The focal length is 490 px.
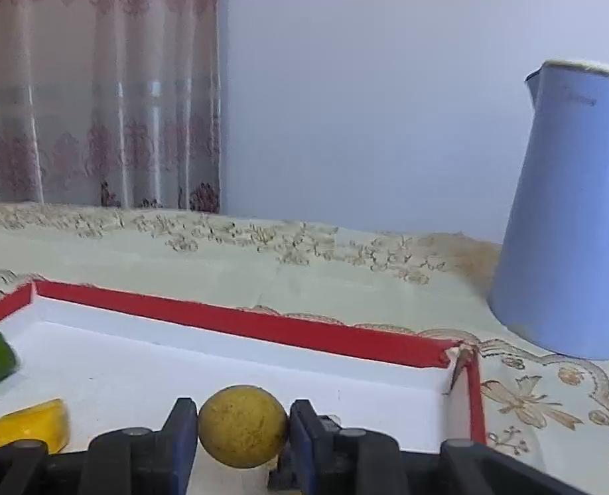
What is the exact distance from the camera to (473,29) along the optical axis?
0.92 meters

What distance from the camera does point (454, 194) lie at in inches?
41.69

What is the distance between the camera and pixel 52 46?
0.90m

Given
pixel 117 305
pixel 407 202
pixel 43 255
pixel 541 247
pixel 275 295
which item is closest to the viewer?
pixel 117 305

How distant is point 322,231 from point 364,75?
0.63 metres

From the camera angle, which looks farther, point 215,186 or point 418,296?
point 215,186

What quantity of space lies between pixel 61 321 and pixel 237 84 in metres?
1.06

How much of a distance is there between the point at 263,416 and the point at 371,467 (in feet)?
0.16

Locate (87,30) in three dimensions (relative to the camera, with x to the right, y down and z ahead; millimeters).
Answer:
(-472, -504, 970)

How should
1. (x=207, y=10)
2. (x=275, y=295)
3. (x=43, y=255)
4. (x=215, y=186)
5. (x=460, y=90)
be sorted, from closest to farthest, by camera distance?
1. (x=275, y=295)
2. (x=43, y=255)
3. (x=460, y=90)
4. (x=207, y=10)
5. (x=215, y=186)

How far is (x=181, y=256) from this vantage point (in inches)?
19.10

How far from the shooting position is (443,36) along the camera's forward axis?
0.96 meters

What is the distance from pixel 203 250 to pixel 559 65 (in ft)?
1.25

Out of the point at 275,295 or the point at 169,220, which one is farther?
the point at 169,220

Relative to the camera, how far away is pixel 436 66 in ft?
3.26

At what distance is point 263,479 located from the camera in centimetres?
22.0

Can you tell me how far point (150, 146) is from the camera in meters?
1.22

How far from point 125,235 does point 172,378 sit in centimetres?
28.1

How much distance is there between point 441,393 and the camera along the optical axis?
0.29 meters

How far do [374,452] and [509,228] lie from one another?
373mm

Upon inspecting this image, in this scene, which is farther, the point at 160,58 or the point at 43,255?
the point at 160,58

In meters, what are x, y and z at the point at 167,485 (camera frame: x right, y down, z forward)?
(-0.024, 0.044, 0.081)

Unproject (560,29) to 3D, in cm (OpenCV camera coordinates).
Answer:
(50.9, -42.9, 80.9)
